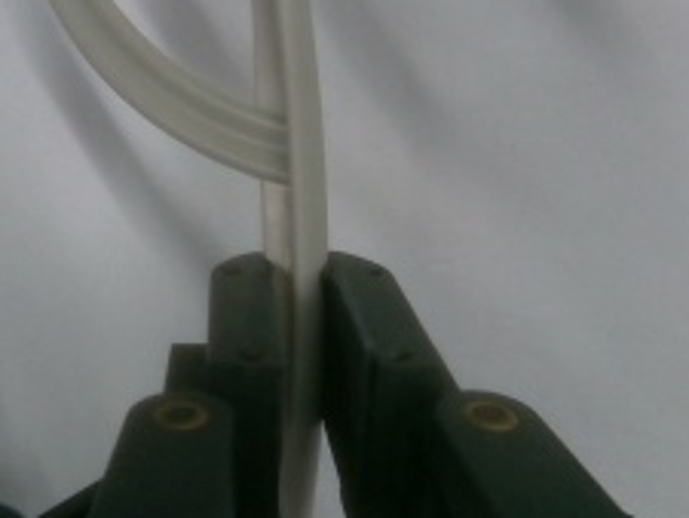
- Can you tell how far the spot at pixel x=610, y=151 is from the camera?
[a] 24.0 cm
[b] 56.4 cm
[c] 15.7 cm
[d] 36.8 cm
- [c]
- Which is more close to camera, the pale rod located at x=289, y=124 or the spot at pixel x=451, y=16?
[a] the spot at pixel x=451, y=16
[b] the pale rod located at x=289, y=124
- [b]
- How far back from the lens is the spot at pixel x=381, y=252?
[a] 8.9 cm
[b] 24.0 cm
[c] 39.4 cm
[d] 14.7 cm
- [d]
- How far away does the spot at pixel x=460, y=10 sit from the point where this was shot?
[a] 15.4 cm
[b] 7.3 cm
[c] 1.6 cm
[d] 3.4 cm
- [a]
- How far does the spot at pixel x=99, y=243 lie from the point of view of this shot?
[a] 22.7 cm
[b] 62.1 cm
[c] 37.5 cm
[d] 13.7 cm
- [d]
